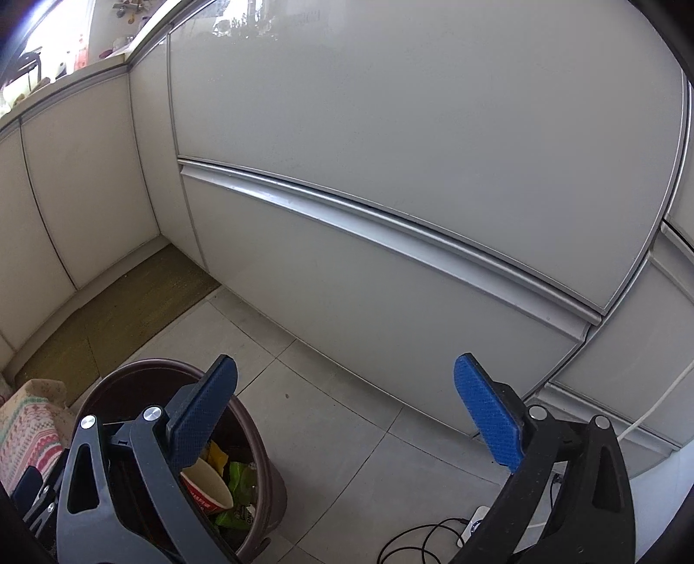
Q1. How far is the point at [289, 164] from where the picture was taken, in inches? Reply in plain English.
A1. The point at [289, 164] sits about 11.2 inches away.

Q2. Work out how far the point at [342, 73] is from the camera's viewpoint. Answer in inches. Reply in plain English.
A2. Estimated at 7.3 inches.

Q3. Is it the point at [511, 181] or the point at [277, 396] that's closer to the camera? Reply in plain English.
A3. I'd say the point at [511, 181].

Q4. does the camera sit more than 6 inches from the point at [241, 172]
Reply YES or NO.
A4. YES.

